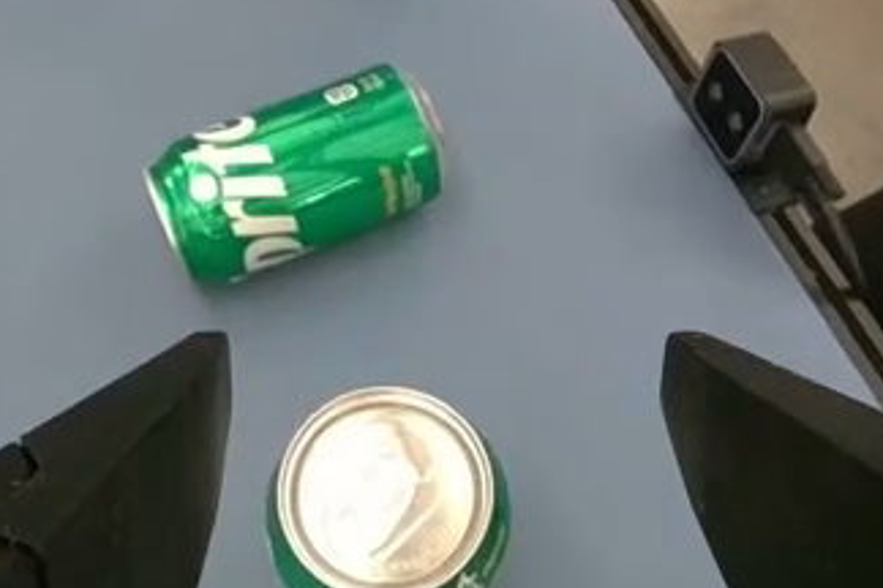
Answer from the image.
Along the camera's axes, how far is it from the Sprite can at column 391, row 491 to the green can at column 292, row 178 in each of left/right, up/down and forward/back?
3.6 centimeters left; 8.6 centimeters up; 13.9 centimeters forward

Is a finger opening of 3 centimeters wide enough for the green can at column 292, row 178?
no

